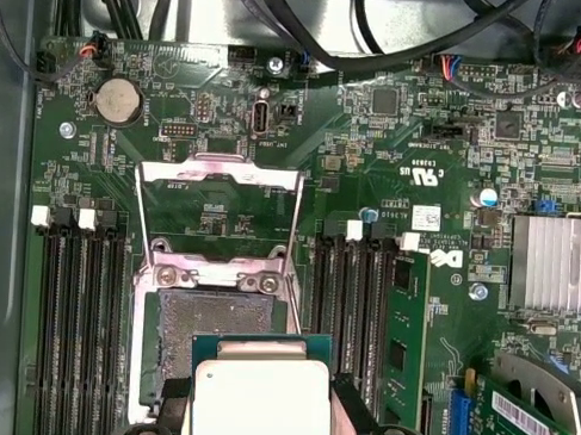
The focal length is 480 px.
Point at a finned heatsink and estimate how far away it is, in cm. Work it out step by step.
Location: (563, 262)
Edges: (563, 310), (568, 219)
Span in the image = √((568 - 563)² + (310 - 219)²) = 91 px
Real span ≈ 4.0 cm
Depth = focal length × real span / span in the image = 480 × 4.0 / 91 = 21.1 cm
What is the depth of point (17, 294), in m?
0.22
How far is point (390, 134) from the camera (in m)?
0.22
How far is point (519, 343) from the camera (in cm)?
21.8
